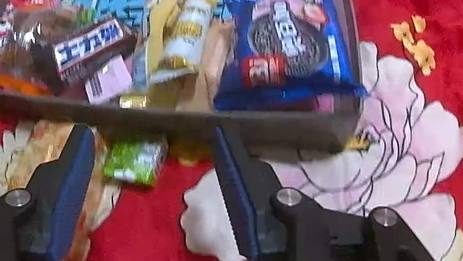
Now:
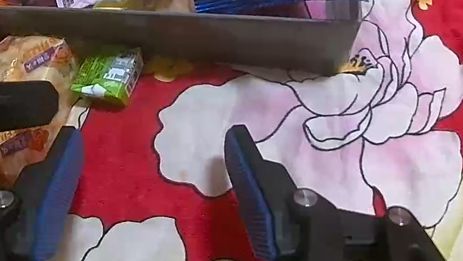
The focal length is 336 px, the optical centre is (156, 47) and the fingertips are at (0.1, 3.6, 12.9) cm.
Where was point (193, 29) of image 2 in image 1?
[213, 120]
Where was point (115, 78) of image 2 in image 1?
[144, 164]
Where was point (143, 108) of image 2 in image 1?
[169, 190]
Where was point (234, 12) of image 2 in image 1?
[250, 109]
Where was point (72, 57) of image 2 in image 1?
[104, 143]
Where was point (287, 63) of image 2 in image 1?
[297, 144]
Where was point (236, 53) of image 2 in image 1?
[252, 139]
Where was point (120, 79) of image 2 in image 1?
[148, 165]
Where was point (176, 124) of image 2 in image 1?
[199, 203]
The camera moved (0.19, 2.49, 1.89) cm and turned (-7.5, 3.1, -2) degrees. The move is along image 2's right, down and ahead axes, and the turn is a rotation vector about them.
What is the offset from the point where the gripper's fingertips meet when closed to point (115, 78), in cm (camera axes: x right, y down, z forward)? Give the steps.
In image 1: (144, 164)
Lens distortion: too large to triangulate
Estimated depth: about 15.9 cm
Right of the camera = (x - centre x) * depth / focal length = (115 - 156) * 15.9 / 336 = -1.9 cm
Down from the camera = (y - centre y) * depth / focal length = (78 - 47) * 15.9 / 336 = 1.5 cm
From the fingertips = (right, down, depth) - fingertips = (-1.9, 1.5, 15.9) - (0.1, 3.6, 12.9) = (-2.0, -2.1, 3.0) cm
Would closing now pinch that exact spot? no
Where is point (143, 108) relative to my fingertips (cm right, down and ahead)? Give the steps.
In image 1: (169, 190)
Lens distortion: too large to triangulate
Estimated depth: about 15.8 cm
Right of the camera = (x - centre x) * depth / focal length = (143 - 156) * 15.8 / 336 = -0.6 cm
Down from the camera = (y - centre y) * depth / focal length = (108 - 47) * 15.8 / 336 = 2.9 cm
From the fingertips = (right, down, depth) - fingertips = (-0.6, 2.9, 15.8) - (0.1, 3.6, 12.9) = (-0.7, -0.7, 2.9) cm
Would closing now pinch that exact spot? no
